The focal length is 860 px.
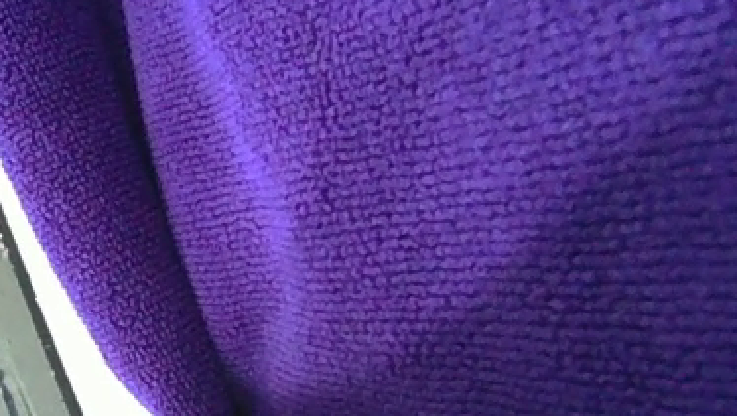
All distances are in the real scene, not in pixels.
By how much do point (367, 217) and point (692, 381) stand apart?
0.122 ft

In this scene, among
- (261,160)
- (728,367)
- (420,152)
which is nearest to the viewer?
(728,367)

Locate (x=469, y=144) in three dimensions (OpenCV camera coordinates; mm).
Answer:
(9, -5, 81)

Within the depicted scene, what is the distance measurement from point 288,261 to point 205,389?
33mm

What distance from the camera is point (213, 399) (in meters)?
0.13

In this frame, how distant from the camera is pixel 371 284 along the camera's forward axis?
0.09 m

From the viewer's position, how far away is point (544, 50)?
0.239 ft

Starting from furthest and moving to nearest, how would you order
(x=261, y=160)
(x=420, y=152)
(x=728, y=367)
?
(x=261, y=160), (x=420, y=152), (x=728, y=367)

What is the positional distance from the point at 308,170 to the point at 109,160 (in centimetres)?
4.3

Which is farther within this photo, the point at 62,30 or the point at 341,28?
the point at 62,30

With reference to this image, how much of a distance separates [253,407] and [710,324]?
74mm

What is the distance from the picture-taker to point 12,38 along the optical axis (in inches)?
4.90

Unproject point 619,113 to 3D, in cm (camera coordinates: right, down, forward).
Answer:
(1.8, -0.7, 6.9)

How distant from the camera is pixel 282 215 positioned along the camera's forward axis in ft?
0.34

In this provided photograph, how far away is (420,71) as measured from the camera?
0.08 meters

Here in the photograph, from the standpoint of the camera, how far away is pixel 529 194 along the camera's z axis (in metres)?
0.08

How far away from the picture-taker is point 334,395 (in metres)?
0.10

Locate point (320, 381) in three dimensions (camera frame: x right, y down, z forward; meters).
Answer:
(-0.006, 0.022, 0.106)

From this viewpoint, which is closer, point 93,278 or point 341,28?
point 341,28

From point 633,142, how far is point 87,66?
0.09 meters

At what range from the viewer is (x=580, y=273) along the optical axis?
0.07m

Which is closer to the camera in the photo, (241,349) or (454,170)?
(454,170)

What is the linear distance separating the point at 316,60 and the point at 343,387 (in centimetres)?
3.8
